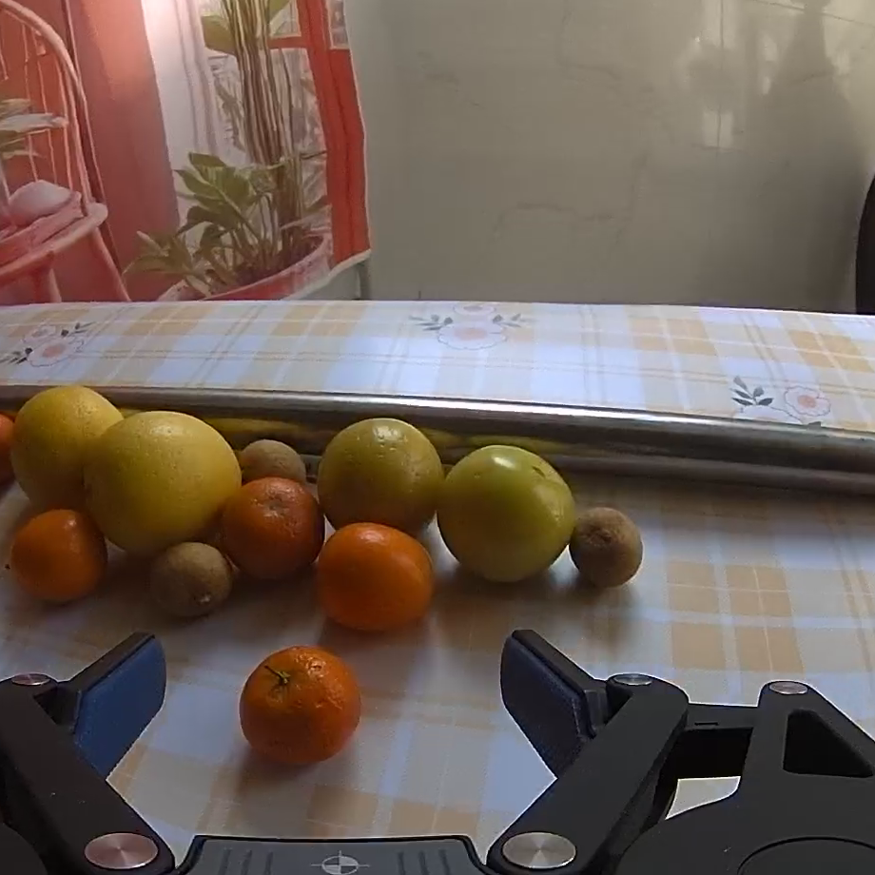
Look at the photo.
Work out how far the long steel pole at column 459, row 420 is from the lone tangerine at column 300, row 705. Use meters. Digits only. 0.140
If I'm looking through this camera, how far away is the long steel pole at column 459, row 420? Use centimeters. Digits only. 27.9
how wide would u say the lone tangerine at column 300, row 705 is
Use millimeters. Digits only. 34
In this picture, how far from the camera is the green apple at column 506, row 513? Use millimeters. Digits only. 223
